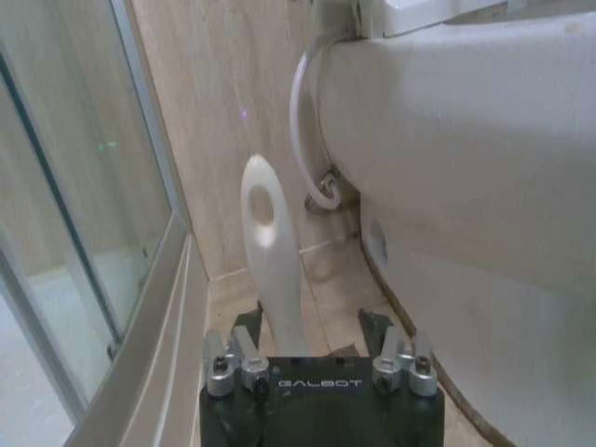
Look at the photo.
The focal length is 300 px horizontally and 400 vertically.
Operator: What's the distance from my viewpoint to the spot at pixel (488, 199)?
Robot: It's about 0.297 m away.
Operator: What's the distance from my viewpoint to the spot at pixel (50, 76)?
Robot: It's about 0.394 m away.
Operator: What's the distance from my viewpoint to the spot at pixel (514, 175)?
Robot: It's about 0.259 m away.
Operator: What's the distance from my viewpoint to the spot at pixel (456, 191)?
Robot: It's about 0.326 m away.
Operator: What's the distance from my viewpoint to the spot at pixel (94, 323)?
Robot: It's about 0.381 m away.
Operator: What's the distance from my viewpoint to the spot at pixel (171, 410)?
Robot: It's about 0.444 m away.
